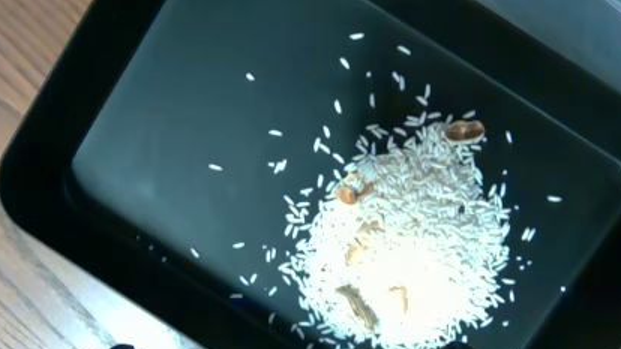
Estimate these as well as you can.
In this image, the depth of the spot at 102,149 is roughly 24.7cm.
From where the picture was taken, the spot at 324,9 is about 24.4cm away.
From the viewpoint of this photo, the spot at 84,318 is 25.1cm away.
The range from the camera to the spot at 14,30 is 24.8cm.
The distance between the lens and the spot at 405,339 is 24.7cm.
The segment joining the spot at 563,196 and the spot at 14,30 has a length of 29.2cm.
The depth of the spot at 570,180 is 24.7cm.
